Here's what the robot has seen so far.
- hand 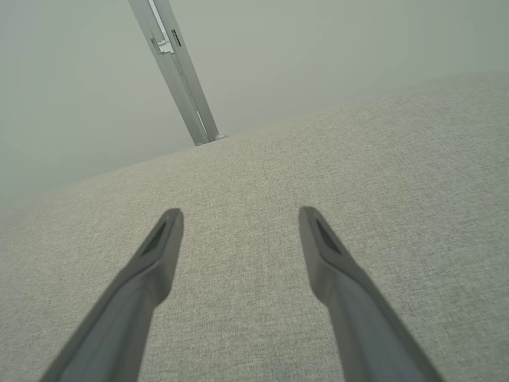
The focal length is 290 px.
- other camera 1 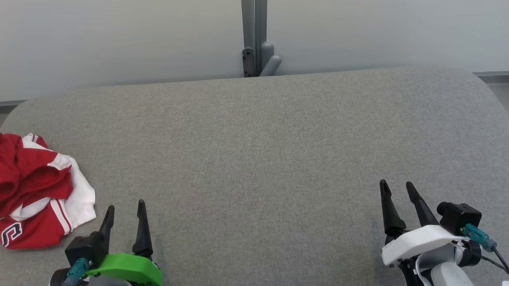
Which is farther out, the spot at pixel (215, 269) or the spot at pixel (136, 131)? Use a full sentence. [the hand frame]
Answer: Given the spot at pixel (215, 269) and the spot at pixel (136, 131), the farther one from the lens is the spot at pixel (136, 131).
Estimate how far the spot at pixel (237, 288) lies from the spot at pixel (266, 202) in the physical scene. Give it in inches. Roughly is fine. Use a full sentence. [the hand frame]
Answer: The 3D distance between the spot at pixel (266, 202) and the spot at pixel (237, 288) comes to 4 inches.
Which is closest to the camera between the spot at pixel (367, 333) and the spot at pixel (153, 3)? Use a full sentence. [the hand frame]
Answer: Comparing the spot at pixel (367, 333) with the spot at pixel (153, 3), the nearer to the camera is the spot at pixel (367, 333).
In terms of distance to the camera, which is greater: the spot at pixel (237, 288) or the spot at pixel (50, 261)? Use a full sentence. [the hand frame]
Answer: Ranking the spot at pixel (237, 288) and the spot at pixel (50, 261) by depth, the farther comes out as the spot at pixel (50, 261).
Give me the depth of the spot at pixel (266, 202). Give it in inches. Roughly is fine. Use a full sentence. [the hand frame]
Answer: Measured from the camera, the spot at pixel (266, 202) is 11 inches away.
